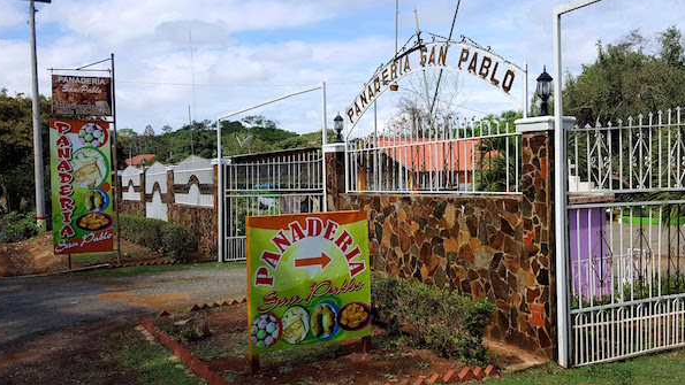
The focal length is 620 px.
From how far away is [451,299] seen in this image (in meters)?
6.64

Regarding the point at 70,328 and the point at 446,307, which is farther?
the point at 70,328

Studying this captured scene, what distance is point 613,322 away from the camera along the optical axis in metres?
6.40

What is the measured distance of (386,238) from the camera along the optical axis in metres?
9.32

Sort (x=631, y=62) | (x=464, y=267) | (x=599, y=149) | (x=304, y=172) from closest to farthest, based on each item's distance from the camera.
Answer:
(x=599, y=149)
(x=464, y=267)
(x=304, y=172)
(x=631, y=62)

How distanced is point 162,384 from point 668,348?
17.4ft

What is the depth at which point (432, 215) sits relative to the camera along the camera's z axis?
8.11 meters

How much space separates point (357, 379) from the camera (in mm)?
6053

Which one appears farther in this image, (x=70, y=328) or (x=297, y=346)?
(x=70, y=328)

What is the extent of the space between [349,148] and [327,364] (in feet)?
14.8

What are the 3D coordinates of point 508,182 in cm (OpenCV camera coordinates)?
(185, -12, 688)

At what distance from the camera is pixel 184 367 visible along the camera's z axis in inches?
263

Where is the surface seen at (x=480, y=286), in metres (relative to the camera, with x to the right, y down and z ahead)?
(1.63, 1.11, 7.28)

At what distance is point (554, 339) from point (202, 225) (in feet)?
38.9

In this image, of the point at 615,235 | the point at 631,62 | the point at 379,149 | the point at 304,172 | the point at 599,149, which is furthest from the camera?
the point at 631,62

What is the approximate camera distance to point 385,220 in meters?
9.29

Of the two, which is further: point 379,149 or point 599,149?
point 379,149

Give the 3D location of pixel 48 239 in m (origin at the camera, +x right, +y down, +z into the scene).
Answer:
(-10.23, 1.64, 21.83)

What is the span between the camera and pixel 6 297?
11.4 m

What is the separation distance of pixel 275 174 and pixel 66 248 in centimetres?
503

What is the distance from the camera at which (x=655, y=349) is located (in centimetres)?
661

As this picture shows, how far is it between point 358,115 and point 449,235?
3157 millimetres

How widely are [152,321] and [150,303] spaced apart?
1.76 m
